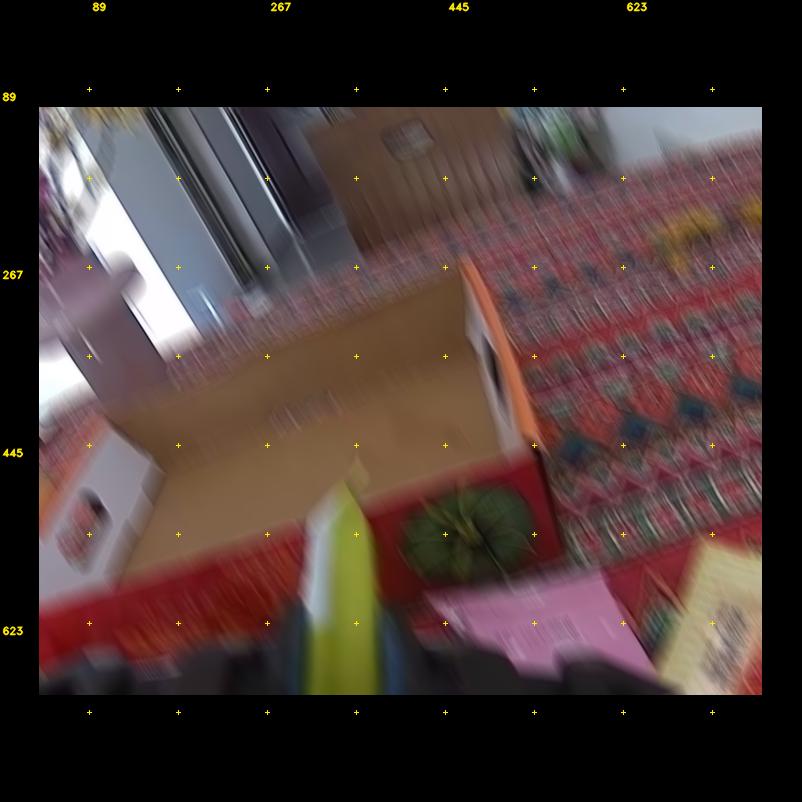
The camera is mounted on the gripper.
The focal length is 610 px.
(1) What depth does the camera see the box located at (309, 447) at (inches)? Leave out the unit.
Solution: 17.1
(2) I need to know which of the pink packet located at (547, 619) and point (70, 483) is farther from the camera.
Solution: point (70, 483)
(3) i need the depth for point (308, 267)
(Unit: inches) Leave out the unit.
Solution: 148.0
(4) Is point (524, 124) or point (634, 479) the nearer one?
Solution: point (634, 479)
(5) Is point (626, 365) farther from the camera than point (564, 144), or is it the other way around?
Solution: point (564, 144)
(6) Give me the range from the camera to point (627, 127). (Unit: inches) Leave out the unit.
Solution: 63.8
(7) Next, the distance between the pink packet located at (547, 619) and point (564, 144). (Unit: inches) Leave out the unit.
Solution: 75.8
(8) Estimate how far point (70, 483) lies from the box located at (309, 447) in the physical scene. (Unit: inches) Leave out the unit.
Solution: 7.2
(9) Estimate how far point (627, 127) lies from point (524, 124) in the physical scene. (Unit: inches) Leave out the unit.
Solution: 15.0
